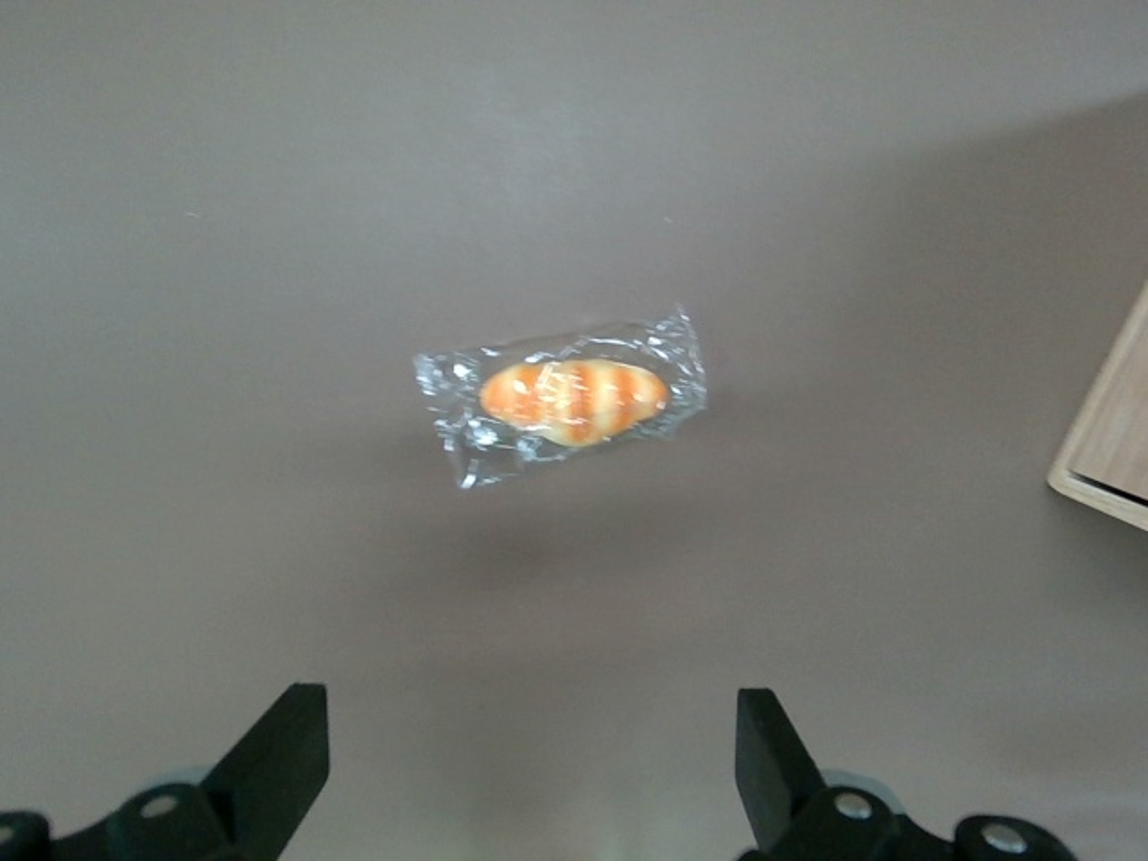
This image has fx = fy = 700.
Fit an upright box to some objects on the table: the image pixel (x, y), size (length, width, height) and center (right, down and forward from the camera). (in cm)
plastic wrapped bread: [504, 411]; [20.3, 9.9, 3.0]; [-0.4, -2.2, 50.2] cm

